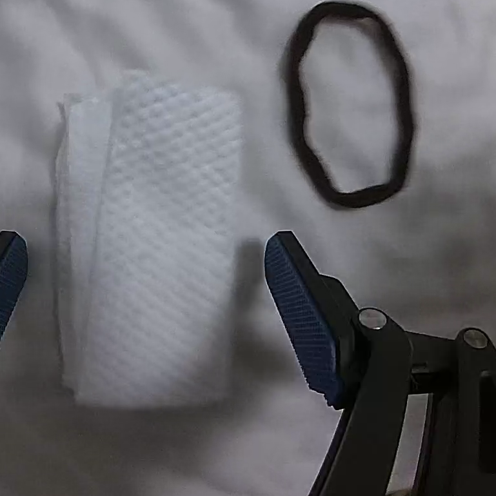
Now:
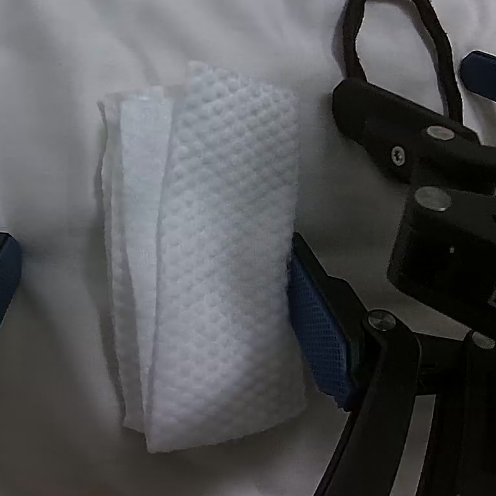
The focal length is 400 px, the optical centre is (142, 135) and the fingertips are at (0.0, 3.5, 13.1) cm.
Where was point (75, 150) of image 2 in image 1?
[35, 142]
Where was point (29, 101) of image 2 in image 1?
out of view
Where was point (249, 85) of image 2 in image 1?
[190, 90]
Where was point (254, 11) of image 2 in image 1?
[202, 27]
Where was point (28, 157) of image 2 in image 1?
out of view
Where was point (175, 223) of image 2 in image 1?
[112, 210]
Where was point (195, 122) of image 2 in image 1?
[133, 123]
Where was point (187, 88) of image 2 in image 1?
[124, 93]
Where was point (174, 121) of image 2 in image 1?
[113, 122]
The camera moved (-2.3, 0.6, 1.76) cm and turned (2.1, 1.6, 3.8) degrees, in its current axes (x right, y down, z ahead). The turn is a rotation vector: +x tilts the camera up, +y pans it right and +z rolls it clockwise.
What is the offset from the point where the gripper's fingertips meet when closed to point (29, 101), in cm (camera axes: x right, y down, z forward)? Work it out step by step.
Same point in image 1: out of view, so can't triangulate
Depth by eye ≈ 12.0 cm
Right of the camera = (x - centre x) × depth / focal length = (29 - 142) × 12.0 / 400 = -3.4 cm
Down from the camera = (y - centre y) × depth / focal length = (101 - 135) × 12.0 / 400 = -1.0 cm
Offset = (right, down, depth) - fingertips = (-3.4, -1.0, 12.0) - (0.0, 3.5, 13.1) = (-3.4, -4.5, -1.1) cm
Is that point where the fingertips would close? no
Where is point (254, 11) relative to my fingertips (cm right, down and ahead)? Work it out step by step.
Same point in image 1: (202, 27)
Lens distortion: noticeable, but triangulation still works here
With the camera's turn undone = (202, 27) rotated by (-2.1, -1.6, -3.8) degrees = (183, 40)
Shift in x = 183 - 254 = -71 px
Pixels from centre = 183 - 142 = 41 px
Depth = (focal length × move right - pixels from centre × move ahead) / shift = (400 × (-2.3) - 41 × 1.76) / (-71) = (-920 - 72.16) / (-71) = -992.16 / (-71) = 14.0 cm
Right of the camera ≈ 4.2 cm
Down from the camera ≈ -4.6 cm
Offset = (right, down, depth) - fingertips = (4.2, -4.6, 14.0) - (0.0, 3.5, 13.1) = (4.2, -8.1, 0.9) cm
Is that point where the fingertips would close? no
